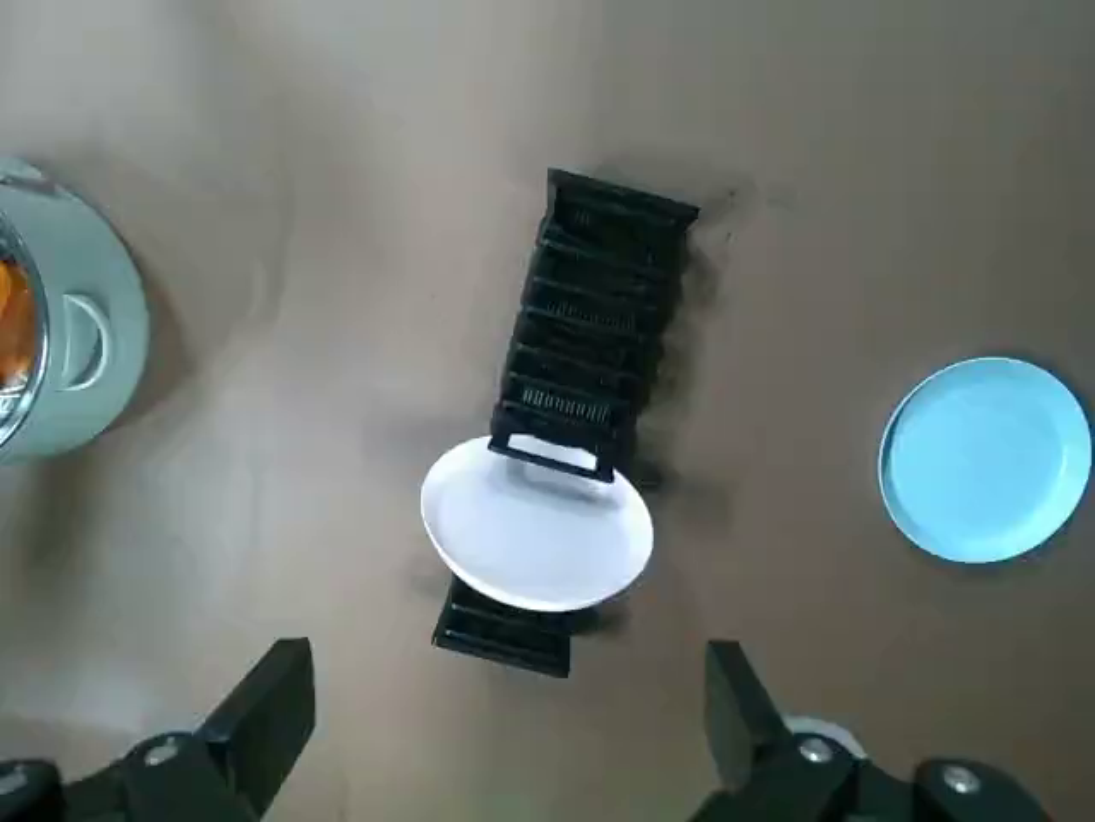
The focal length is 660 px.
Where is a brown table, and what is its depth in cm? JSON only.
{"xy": [343, 137], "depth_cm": 57.6}
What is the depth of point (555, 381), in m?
0.566
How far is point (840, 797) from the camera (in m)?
0.087
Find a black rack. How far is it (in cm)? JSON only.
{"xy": [591, 326], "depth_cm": 55.5}
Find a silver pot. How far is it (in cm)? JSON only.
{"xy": [69, 343], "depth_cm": 48.3}
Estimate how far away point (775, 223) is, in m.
0.573
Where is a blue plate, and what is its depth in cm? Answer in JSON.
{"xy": [988, 459], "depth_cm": 58.9}
